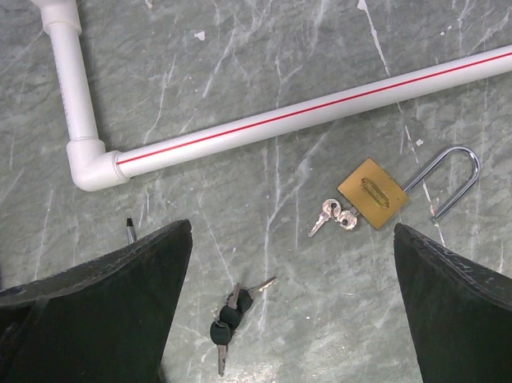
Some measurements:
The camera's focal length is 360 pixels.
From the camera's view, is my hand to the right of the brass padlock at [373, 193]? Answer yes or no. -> no
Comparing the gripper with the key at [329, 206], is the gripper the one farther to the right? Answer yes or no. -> no
